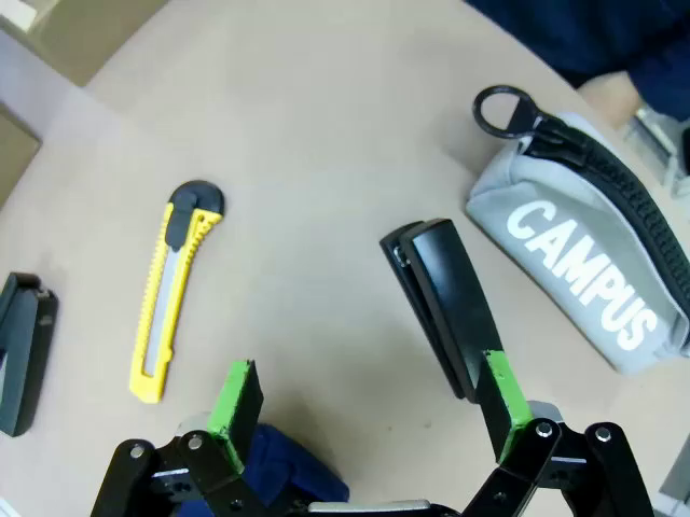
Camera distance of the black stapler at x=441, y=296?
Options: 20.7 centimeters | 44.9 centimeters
20.7 centimeters
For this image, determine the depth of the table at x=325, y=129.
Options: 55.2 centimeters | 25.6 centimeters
25.6 centimeters
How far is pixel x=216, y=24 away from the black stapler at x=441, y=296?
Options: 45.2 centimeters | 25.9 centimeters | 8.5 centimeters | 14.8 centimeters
25.9 centimeters
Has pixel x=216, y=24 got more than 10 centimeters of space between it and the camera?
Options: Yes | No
Yes
